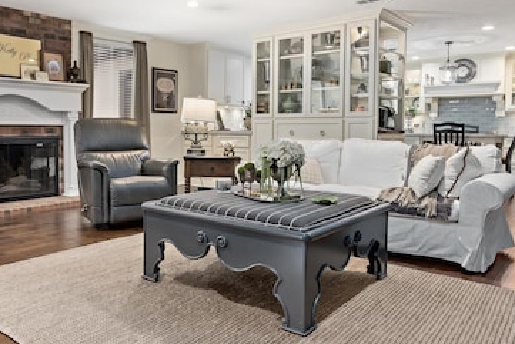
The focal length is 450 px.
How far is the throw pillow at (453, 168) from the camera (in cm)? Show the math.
Opposite edges: (462, 147), (442, 195)
True span ≈ 39.4 cm
Apparent span = √((462 - 442)² + (195 - 147)²) = 52 px
Depth = focal length × true span / apparent span = 450 × 39.4 / 52 = 341.0 cm
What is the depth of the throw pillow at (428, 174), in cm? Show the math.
Opposite edges: (424, 155), (424, 196)
True span ≈ 29.5 cm
Apparent span = 196 - 155 = 41 px
Depth = focal length × true span / apparent span = 450 × 29.5 / 41 = 323.8 cm
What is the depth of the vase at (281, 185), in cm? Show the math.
Opposite edges: (275, 165), (278, 201)
True span ≈ 21.1 cm
Apparent span = √((278 - 275)² + (201 - 165)²) = 36 px
Depth = focal length × true span / apparent span = 450 × 21.1 / 36 = 263.8 cm
